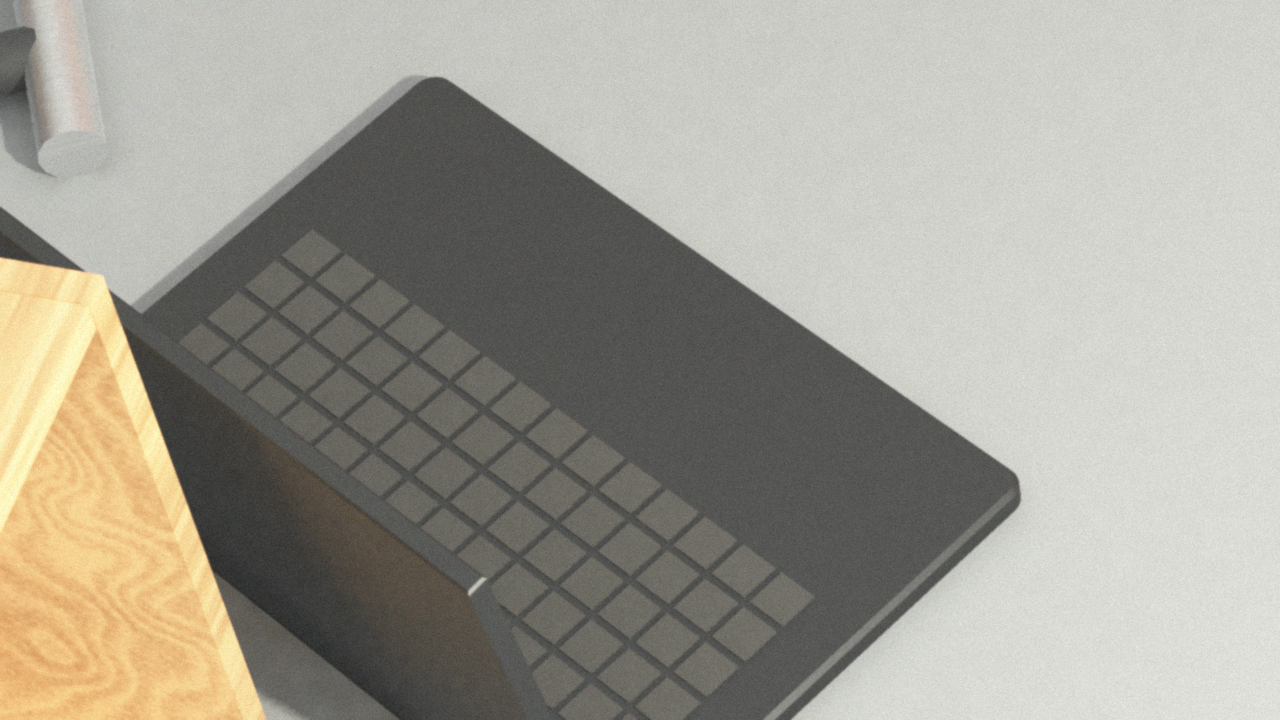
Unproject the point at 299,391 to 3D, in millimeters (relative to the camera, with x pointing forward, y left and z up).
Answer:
(1821, 125, -12)

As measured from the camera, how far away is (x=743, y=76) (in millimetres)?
1899

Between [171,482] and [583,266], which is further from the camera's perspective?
[583,266]

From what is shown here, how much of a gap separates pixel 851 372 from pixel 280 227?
0.763 ft

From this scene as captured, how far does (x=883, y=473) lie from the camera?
1760mm

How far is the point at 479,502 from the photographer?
177.7 cm

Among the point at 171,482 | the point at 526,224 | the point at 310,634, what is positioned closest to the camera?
the point at 171,482

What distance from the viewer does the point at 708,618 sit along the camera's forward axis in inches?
68.18

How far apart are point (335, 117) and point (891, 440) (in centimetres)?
28.2

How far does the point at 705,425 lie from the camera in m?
1.785

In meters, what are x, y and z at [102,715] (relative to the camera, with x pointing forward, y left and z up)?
(1.710, 0.185, -0.122)

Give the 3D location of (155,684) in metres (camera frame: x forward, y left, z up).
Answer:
(1.680, 0.163, -0.109)

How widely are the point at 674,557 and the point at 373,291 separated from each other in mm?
173

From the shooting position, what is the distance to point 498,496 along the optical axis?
1.777 meters

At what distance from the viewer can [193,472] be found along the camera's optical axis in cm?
168.8

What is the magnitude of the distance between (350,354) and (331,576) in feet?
0.641

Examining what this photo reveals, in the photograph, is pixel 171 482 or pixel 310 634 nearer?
pixel 171 482

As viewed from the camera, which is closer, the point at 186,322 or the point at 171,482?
the point at 171,482

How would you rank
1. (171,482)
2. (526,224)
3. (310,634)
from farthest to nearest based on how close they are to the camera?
(526,224) → (310,634) → (171,482)

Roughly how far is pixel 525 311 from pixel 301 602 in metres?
0.170

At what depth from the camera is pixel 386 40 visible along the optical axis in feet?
6.355

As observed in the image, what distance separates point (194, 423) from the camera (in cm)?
163.1

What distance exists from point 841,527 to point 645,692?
0.308ft
